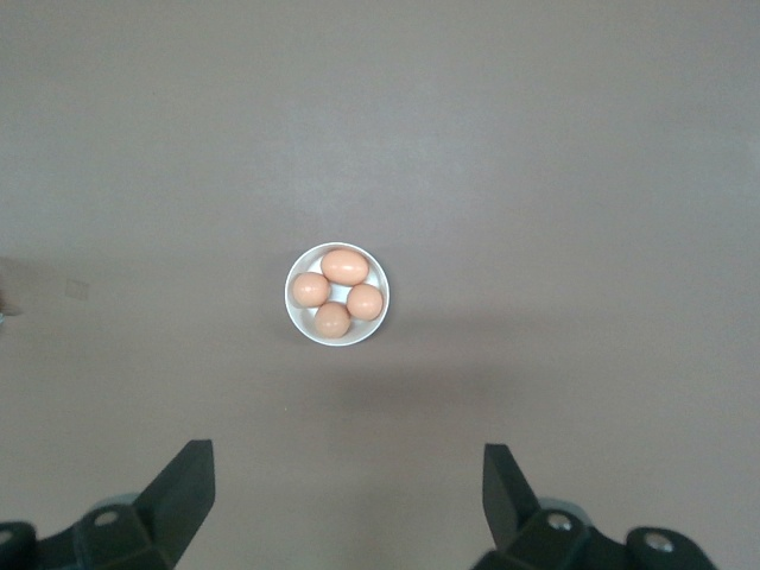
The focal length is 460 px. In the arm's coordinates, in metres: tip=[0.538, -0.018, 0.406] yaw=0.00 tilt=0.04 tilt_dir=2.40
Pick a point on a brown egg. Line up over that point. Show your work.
Brown egg: pixel (365, 299)
Going straight down, the gripper lands at: (378, 310)
Gap right in the picture ≈ -0.015 m
Gap up in the picture ≈ 0.013 m
Picture right, in the arm's axes = (cos(yaw), sin(yaw)) = (cos(0.00), sin(0.00)) = (1.000, 0.000)
Picture up, in the arm's axes = (-sin(yaw), cos(yaw)) = (0.000, 1.000)
Move = gap right · picture right + gap up · picture up = -0.015 · (1.000, 0.000) + 0.013 · (0.000, 1.000) = (-0.015, 0.013) m
Target = tip + move = (0.538, -0.018) + (-0.015, 0.013) = (0.523, -0.005) m
Length of the move = √((-0.015)² + 0.013²) = 0.01985 m
Already lined up (within 0.02 m)? 0.01985 < 0.02, so yes
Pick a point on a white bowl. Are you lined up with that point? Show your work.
White bowl: pixel (302, 317)
Going straight down, the gripper lands at: (378, 310)
Gap right in the picture ≈ -0.090 m
Gap up in the picture ≈ -0.010 m
Picture right, in the arm's axes = (cos(yaw), sin(yaw)) = (cos(0.00), sin(0.00)) = (1.000, 0.000)
Picture up, in the arm's axes = (-sin(yaw), cos(yaw)) = (0.000, 1.000)
Move = gap right · picture right + gap up · picture up = -0.090 · (1.000, 0.000) + (-0.010) · (0.000, 1.000) = (-0.090, -0.010) m
Target = tip + move = (0.538, -0.018) + (-0.090, -0.010) = (0.448, -0.028) m
Length of the move = √((-0.090)² + (-0.010)²) = 0.091 m
Lined up (within 0.02 m)? 0.091 ≥ 0.02, so no
